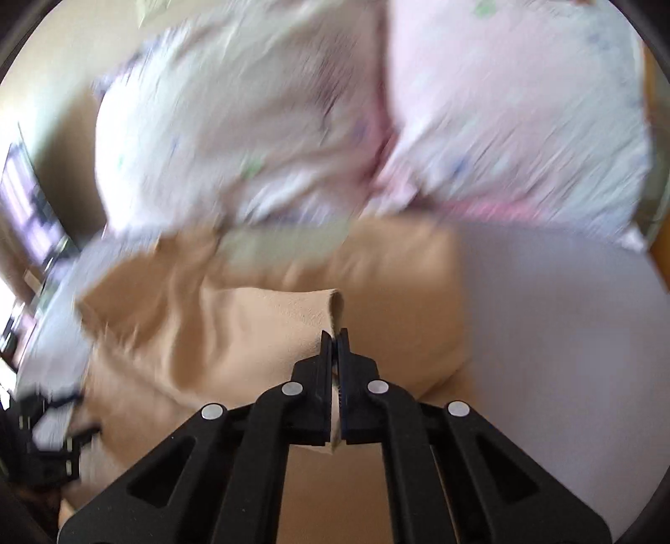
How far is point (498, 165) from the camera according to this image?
0.227 metres

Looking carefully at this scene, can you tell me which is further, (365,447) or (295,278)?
(295,278)

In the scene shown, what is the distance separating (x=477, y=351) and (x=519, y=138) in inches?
8.83

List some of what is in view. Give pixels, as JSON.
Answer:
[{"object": "dark TV screen", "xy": [25, 188]}]

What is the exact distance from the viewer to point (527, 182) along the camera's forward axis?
9.03 inches

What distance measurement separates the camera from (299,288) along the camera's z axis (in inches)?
8.99

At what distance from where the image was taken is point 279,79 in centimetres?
22.0

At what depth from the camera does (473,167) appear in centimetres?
24.0

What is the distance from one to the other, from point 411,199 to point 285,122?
0.172 metres

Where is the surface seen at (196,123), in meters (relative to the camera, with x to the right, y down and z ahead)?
(-0.165, -0.180, 0.238)

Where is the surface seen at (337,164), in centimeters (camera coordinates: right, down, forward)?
(0.4, -12.6, 28.0)

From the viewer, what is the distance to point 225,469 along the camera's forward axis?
5.1 centimetres

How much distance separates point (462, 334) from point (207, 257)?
275 mm

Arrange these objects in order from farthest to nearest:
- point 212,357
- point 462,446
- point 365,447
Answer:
point 212,357 > point 365,447 > point 462,446

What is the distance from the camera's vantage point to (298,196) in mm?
291

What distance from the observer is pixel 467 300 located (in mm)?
205

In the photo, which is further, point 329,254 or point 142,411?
point 329,254

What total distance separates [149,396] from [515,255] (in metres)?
0.383
